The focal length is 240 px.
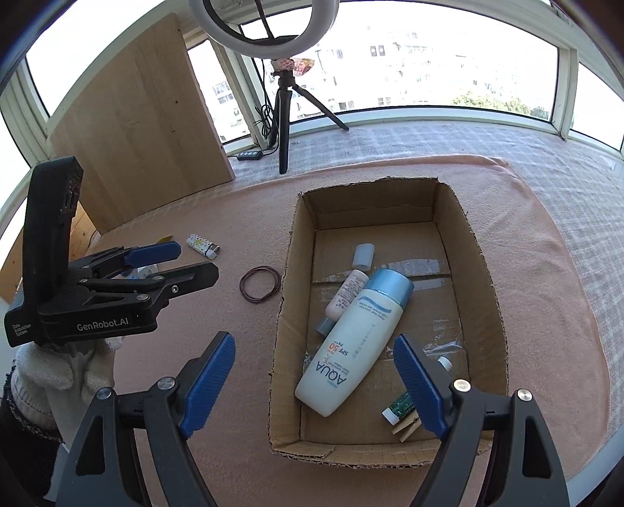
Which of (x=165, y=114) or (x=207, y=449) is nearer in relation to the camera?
(x=207, y=449)

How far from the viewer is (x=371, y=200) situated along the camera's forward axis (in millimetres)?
259

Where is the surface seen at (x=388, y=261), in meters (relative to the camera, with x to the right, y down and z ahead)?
(0.081, -0.010, 0.252)

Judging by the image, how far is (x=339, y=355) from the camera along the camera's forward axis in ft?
0.599

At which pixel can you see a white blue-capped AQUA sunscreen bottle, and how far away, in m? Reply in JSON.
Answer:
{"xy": [351, 351], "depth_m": 0.182}

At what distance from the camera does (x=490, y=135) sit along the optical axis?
366 mm

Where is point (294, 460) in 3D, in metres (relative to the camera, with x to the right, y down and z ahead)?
(-0.017, 0.172, 0.167)

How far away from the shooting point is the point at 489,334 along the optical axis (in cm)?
14.6

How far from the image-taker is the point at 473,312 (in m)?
0.175

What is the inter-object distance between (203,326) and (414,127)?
0.541 m

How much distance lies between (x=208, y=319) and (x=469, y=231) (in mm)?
300

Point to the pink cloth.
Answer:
[390,484]

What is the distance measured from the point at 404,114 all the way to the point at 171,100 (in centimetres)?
49.5

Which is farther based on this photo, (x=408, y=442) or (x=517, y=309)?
(x=517, y=309)

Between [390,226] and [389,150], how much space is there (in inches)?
7.90

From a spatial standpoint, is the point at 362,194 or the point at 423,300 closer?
the point at 423,300

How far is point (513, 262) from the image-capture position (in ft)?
0.698

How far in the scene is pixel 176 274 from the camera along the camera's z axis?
0.137 meters

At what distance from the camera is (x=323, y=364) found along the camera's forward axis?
7.18 inches
